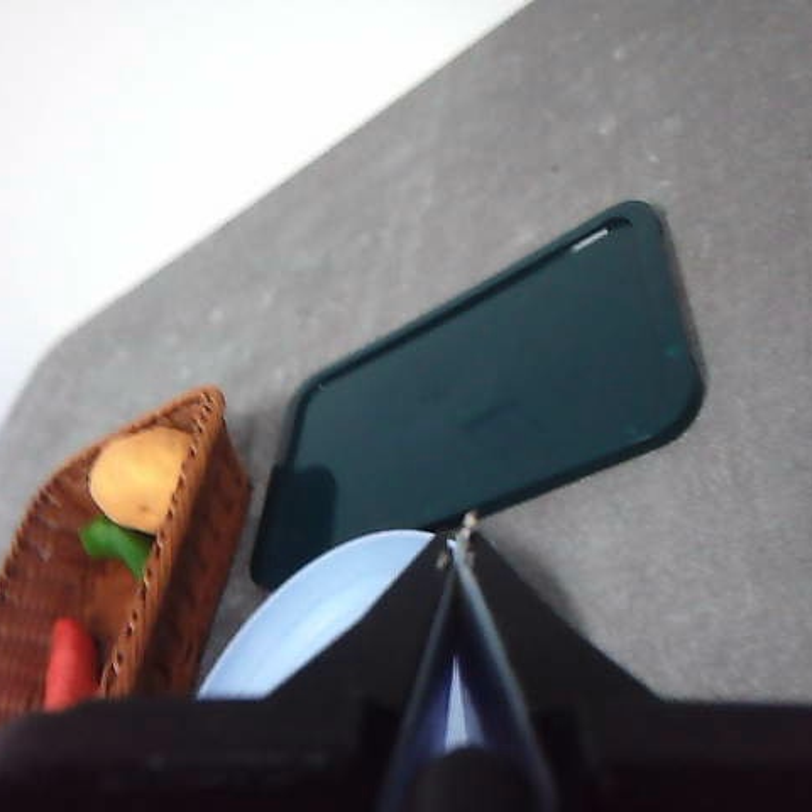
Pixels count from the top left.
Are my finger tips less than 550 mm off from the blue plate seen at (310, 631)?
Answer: Yes.
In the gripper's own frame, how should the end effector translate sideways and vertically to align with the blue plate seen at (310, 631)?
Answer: 70 mm left, then 160 mm down.
